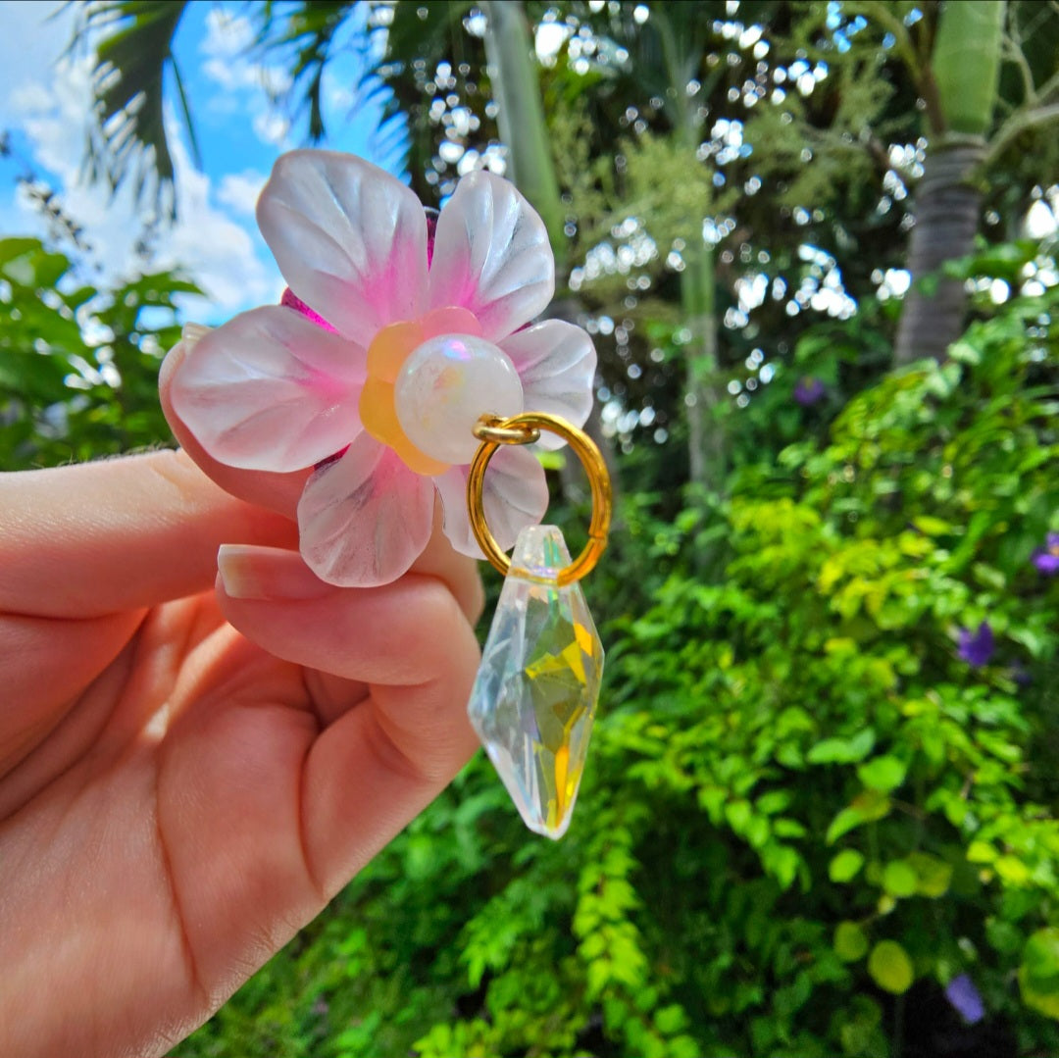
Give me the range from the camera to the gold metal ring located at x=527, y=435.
9.4 cm
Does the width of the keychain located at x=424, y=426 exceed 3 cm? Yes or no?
Yes
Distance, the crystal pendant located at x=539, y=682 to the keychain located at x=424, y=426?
3.1 cm
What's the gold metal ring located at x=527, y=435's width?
1.7 cm
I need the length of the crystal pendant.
3.4 cm
